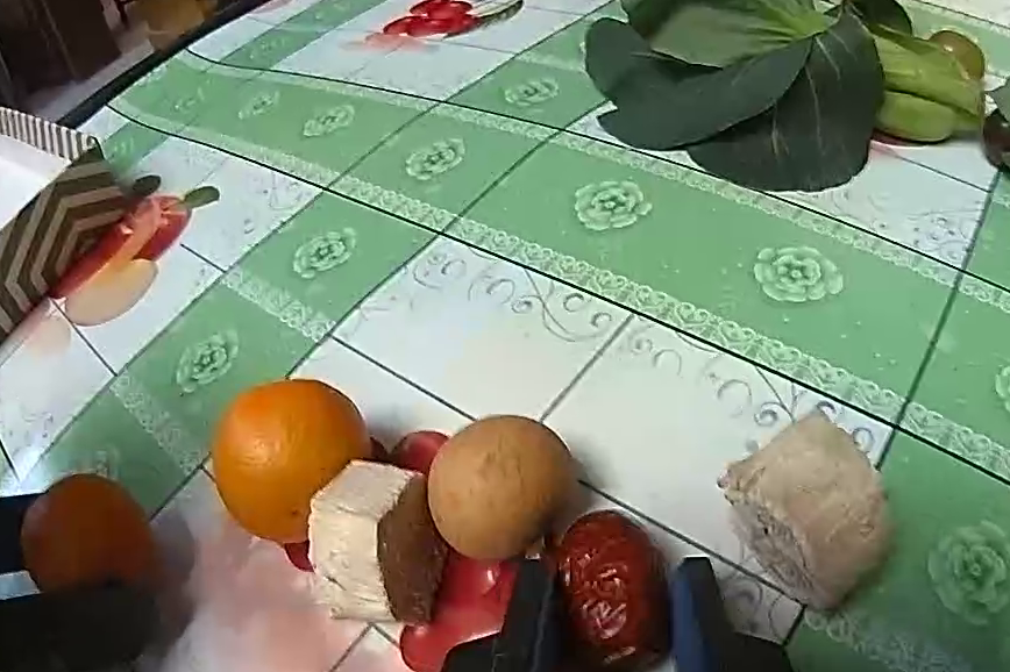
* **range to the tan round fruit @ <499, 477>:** 12.1 cm
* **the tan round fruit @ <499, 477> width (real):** 2.7 cm
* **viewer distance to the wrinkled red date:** 11.7 cm
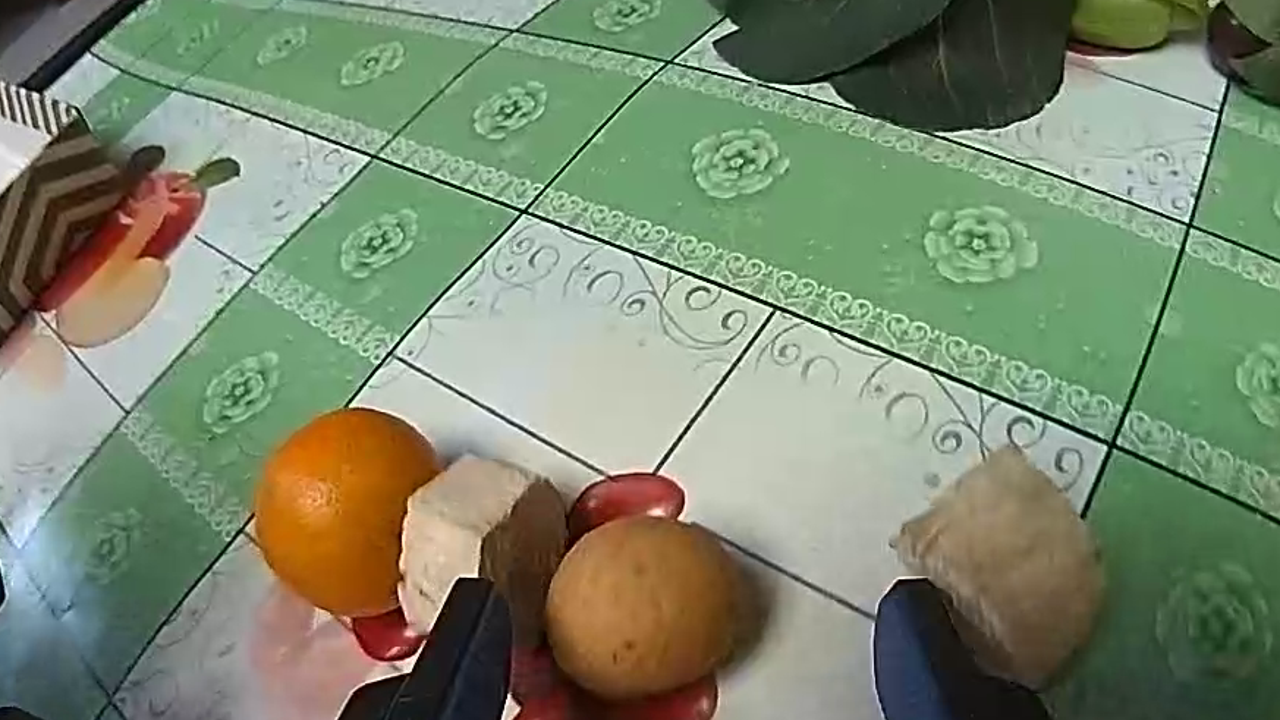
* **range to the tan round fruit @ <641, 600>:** 11.7 cm
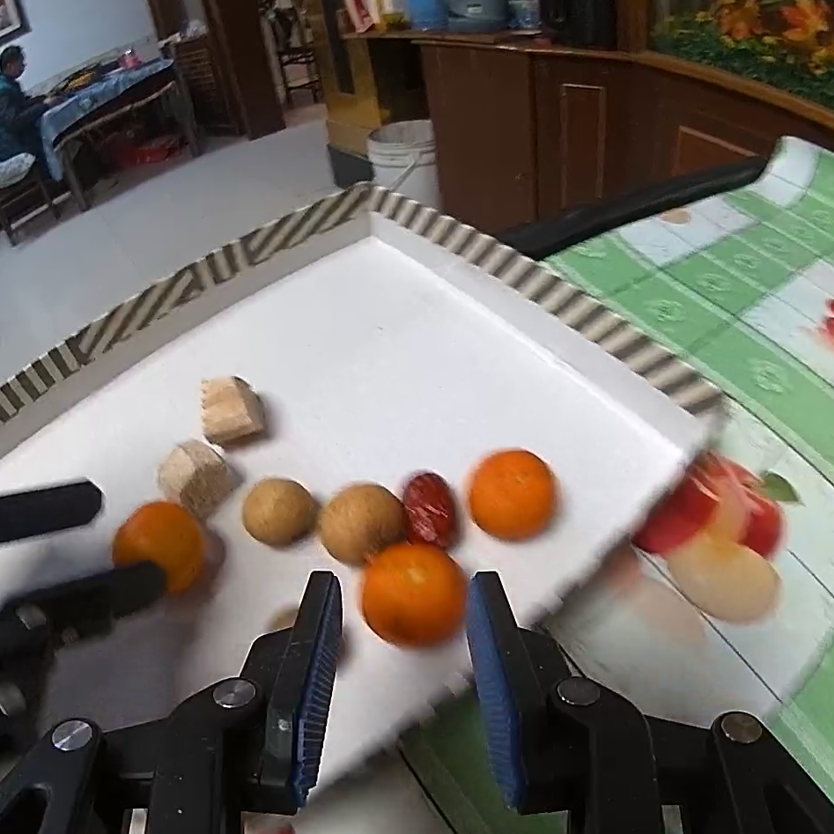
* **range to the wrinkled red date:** 17.7 cm
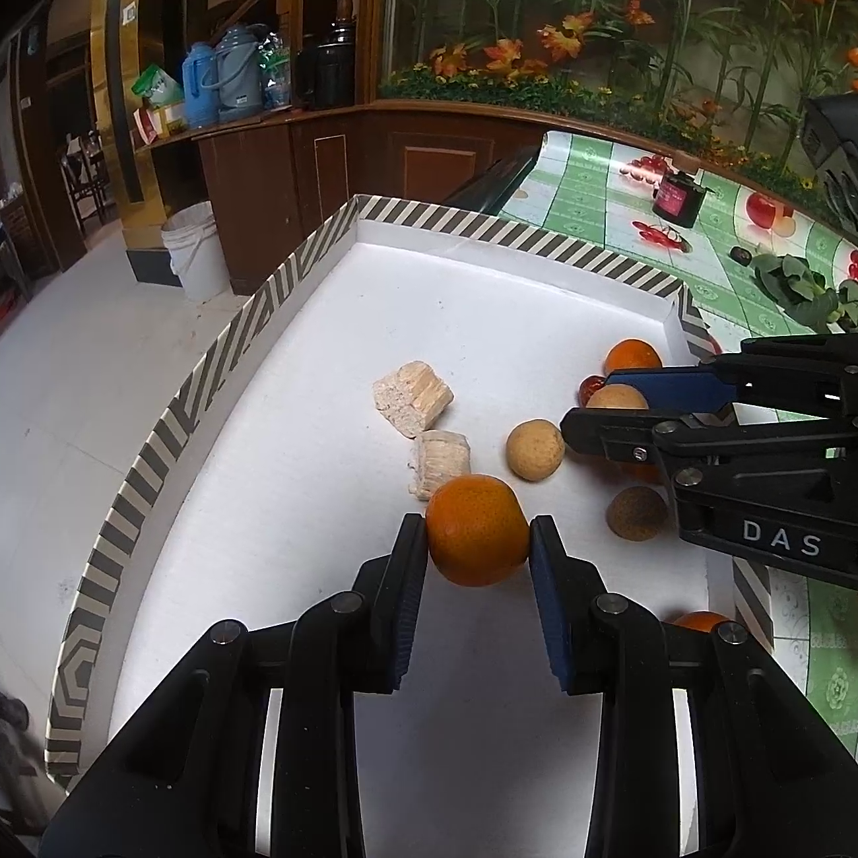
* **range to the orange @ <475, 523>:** 10.9 cm
